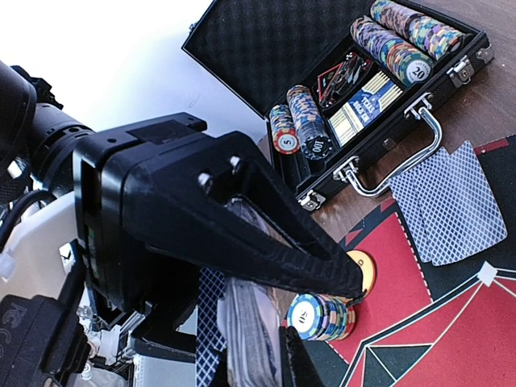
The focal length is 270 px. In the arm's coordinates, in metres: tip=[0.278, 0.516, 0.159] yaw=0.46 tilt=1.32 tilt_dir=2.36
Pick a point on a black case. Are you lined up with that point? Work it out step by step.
Black case: at (264, 47)
Spot straight below the gripper: (415, 347)
Error right in the image ≈ -0.021 m
Error up in the image ≈ 0.428 m
Image right, in the arm's axes = (cos(yaw), sin(yaw)) = (cos(0.46), sin(0.46)) = (0.896, 0.444)
Image up, in the arm's axes = (-sin(yaw), cos(yaw)) = (-0.444, 0.896)
Move = error right · image right + error up · image up = -0.021 · (0.896, 0.444) + 0.428 · (-0.444, 0.896) = (-0.209, 0.374) m
Target = tip + move = (0.278, 0.516) + (-0.209, 0.374) = (0.069, 0.890) m
Length of the move = √((-0.209)² + 0.374²) = 0.428 m
Lined up (within 0.02 m)? 0.428 ≥ 0.02, so no
